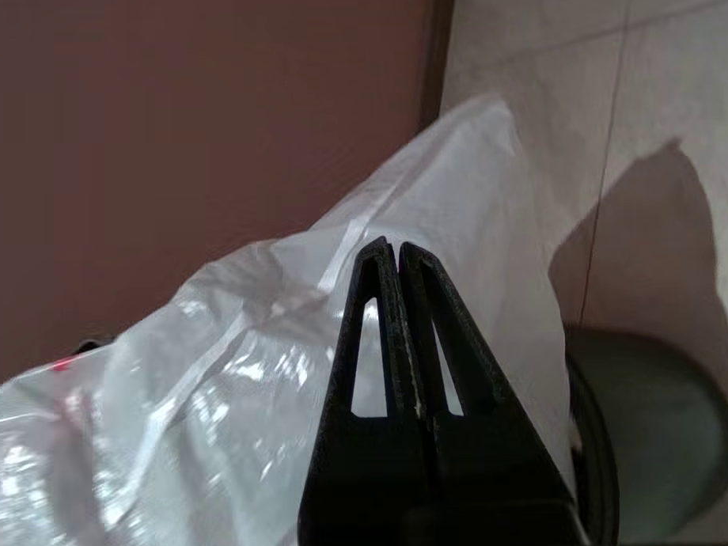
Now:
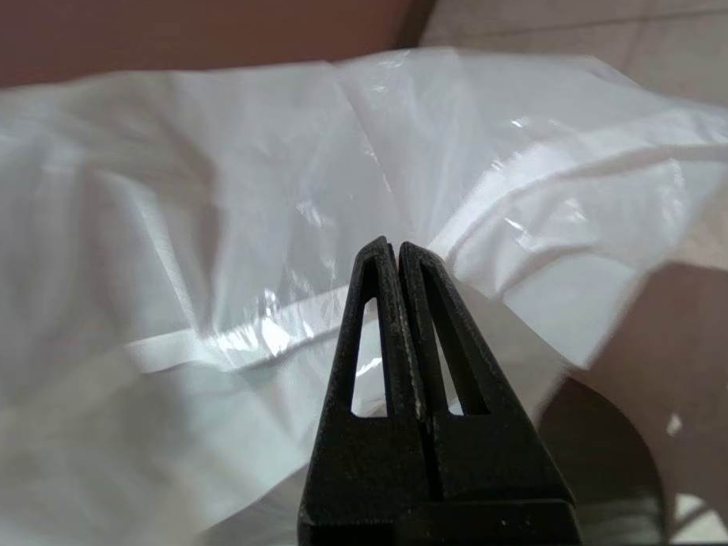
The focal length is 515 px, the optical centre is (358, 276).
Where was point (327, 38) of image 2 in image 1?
[369, 100]
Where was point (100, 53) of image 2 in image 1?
[214, 174]
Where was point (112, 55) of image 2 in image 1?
[222, 173]
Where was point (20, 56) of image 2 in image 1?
[165, 196]
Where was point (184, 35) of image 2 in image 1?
[266, 139]
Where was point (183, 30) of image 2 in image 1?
[264, 136]
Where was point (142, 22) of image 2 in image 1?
[236, 142]
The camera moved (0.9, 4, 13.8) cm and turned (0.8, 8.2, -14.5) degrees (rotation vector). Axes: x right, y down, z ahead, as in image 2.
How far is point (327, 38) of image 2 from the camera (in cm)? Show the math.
In image 1: (369, 100)
Lens distortion: small
Without the rotation = (369, 100) rotated by (-0.8, -8.2, 14.5) degrees = (339, 107)
Shift in y = 107 − 38 = 69 px
Pixels from centre = 107 − 276 = -169 px
Depth = (focal length × move down − pixels from centre × move ahead) ÷ shift = (515 × 4 − (-169) × 13.8) ÷ 69 = (2060 − (-2332.2)) ÷ 69 = 4392.2 ÷ 69 = 63.7 cm
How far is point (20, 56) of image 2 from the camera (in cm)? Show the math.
In image 1: (165, 196)
Lens distortion: small
Without the rotation = (165, 196) rotated by (-0.8, -8.2, 14.5) degrees = (105, 140)
Shift in x = 105 − 20 = 85 px
Pixels from centre = 105 − 358 = -253 px
Depth = (focal length × move right − pixels from centre × move ahead) ÷ shift = (515 × 0.9 − (-253) × 13.8) ÷ 85 = (463.5 − (-3491.4)) ÷ 85 = 3954.9 ÷ 85 = 46.5 cm
